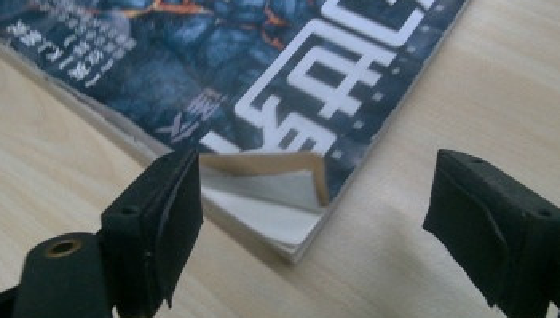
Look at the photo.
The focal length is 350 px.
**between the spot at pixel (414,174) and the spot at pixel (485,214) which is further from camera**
the spot at pixel (414,174)

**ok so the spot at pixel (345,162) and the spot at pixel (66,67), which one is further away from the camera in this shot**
the spot at pixel (66,67)

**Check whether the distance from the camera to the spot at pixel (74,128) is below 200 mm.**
yes

